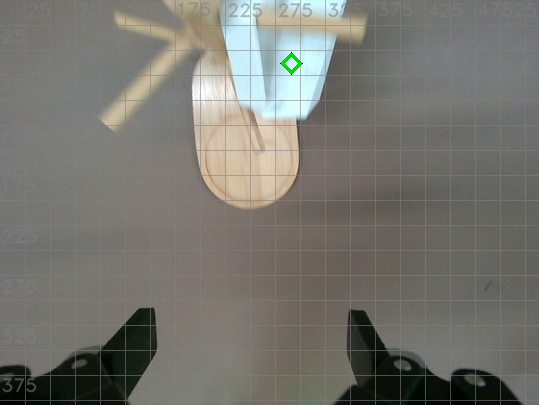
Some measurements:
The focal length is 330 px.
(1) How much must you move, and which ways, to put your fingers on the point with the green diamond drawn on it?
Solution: 2.2 cm right, 14.6 cm up and 4.7 cm forward
